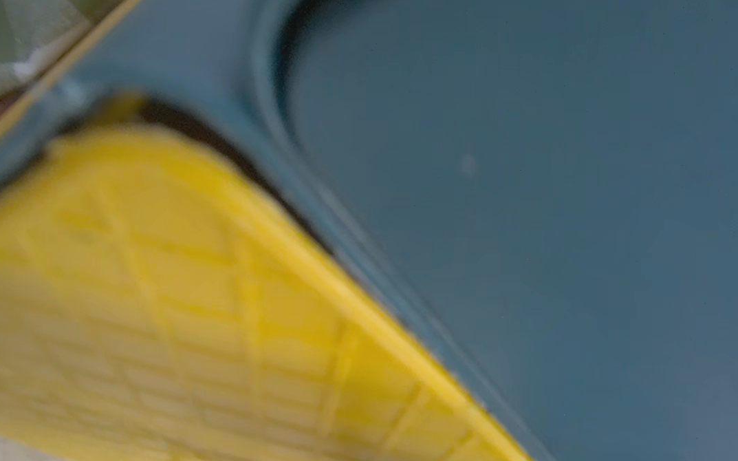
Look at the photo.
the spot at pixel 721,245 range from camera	0.04m
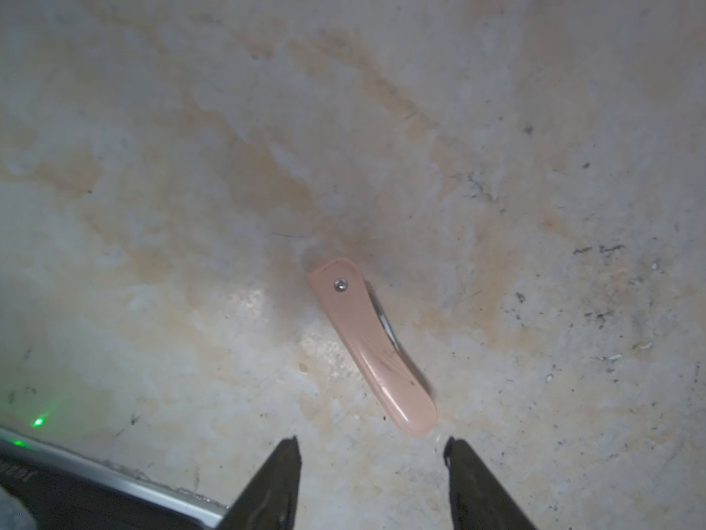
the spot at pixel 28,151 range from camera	0.11m
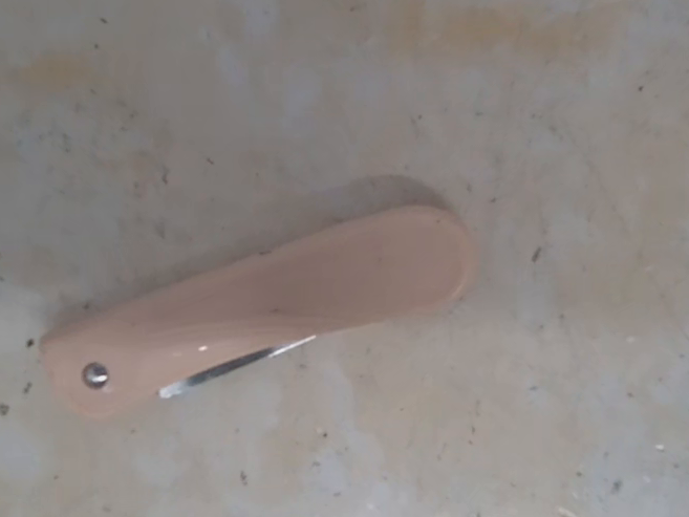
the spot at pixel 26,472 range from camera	0.17m
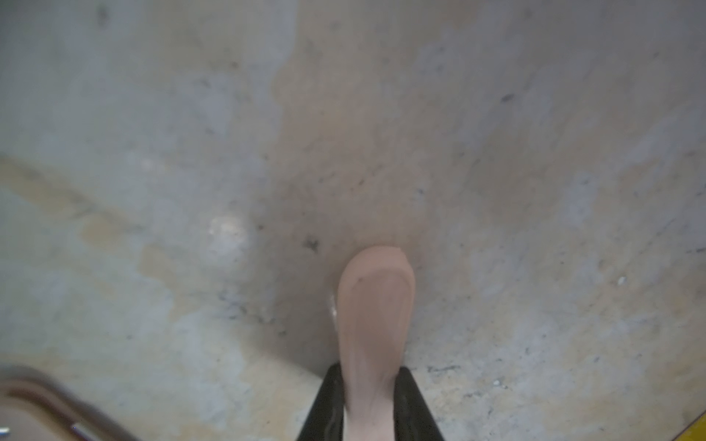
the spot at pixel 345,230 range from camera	0.07m
